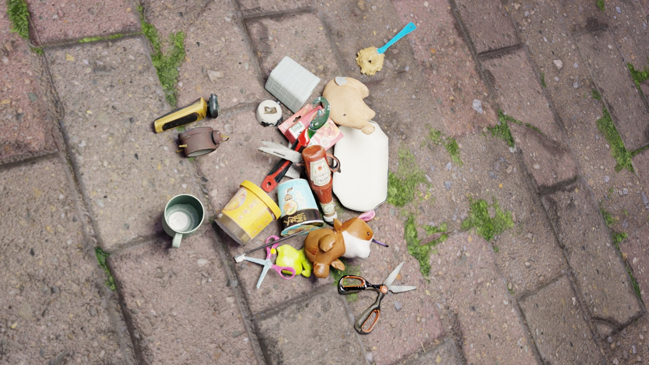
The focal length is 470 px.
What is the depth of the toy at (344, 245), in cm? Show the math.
Edges: (308, 260), (371, 228)
Actual size parallel to the image plane ≈ 17.1 cm
Apparent size = √((371 − 308)² + (260 − 228)²) = 71 px
Depth = focal length × actual size ÷ apparent size = 470 × 17.1 ÷ 71 = 113.2 cm
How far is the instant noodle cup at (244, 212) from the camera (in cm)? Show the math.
Edges: (267, 193), (226, 233)
Actual size parallel to the image plane ≈ 13.1 cm
Apparent size = √((267 − 226)² + (233 − 193)²) = 57 px
Depth = focal length × actual size ÷ apparent size = 470 × 13.1 ÷ 57 = 108.0 cm
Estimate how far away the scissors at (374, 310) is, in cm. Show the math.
Edges: (338, 291), (404, 262)
Actual size parallel to the image plane ≈ 18.7 cm
Apparent size = √((404 − 338)² + (291 − 262)²) = 72 px
Depth = focal length × actual size ÷ apparent size = 470 × 18.7 ÷ 72 = 122.1 cm
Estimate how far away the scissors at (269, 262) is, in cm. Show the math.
Edges: (270, 235), (290, 279)
Actual size parallel to the image plane ≈ 11.3 cm
Apparent size = √((290 − 270)² + (279 − 235)²) = 48 px
Depth = focal length × actual size ÷ apparent size = 470 × 11.3 ÷ 48 = 110.6 cm
